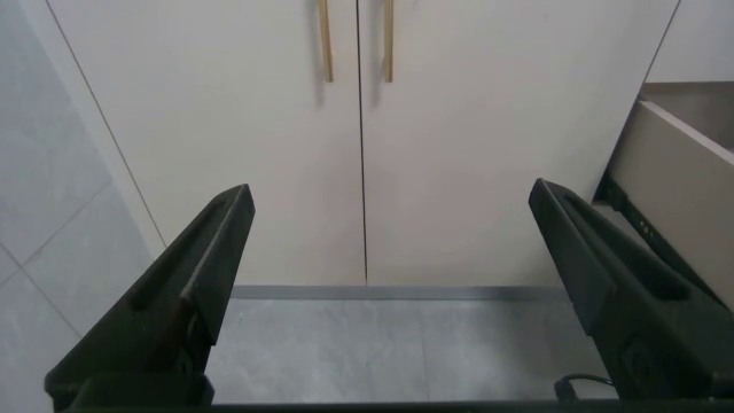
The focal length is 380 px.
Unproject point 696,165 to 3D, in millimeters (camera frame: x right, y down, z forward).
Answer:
(434, -60, 481)

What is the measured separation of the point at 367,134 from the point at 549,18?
303mm

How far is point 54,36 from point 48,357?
458 millimetres

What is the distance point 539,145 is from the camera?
0.618 m

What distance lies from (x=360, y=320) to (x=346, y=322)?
3.4cm

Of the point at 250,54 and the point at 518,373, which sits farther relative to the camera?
the point at 518,373

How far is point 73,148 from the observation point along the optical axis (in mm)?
575

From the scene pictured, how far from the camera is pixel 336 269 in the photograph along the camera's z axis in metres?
0.817

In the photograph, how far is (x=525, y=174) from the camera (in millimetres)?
655

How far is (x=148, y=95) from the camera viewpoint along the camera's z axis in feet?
1.860

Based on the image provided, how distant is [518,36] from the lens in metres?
0.511

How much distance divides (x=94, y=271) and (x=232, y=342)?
13.93 inches

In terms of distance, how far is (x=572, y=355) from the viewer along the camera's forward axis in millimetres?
824

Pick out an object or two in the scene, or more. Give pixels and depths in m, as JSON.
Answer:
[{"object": "cabinet doors", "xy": [460, 137], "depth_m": 0.611}]

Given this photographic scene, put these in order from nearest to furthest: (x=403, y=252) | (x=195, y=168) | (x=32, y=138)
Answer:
(x=32, y=138), (x=195, y=168), (x=403, y=252)

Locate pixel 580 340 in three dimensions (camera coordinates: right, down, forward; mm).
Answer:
(493, 296, 845)

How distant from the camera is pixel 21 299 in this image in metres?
0.491

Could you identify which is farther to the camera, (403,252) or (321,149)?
(403,252)
